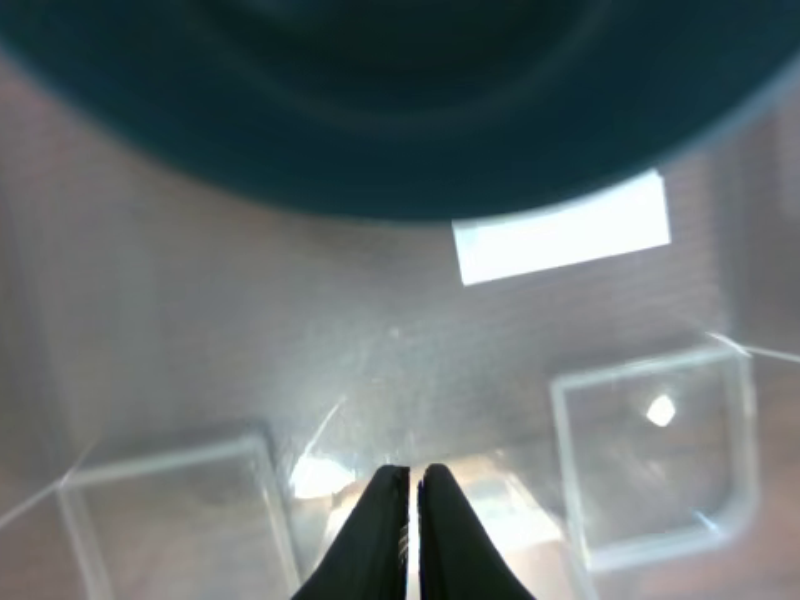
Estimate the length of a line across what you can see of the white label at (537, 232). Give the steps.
Real size: about 7.3 cm
Opposite edges: (458, 250), (668, 205)
Size in the image = sqrt((668 - 458)^2 + (250 - 205)^2) = 215 px
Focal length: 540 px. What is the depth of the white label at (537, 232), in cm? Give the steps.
Depth = focal length * real size / size in the image = 540 * 7.3 / 215 = 18.3 cm
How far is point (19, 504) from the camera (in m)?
0.184
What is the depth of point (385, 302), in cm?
18.1
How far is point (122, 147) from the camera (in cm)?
16.6
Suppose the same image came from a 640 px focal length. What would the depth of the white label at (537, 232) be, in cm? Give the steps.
Depth = focal length * real size / size in the image = 640 * 7.3 / 215 = 21.7 cm
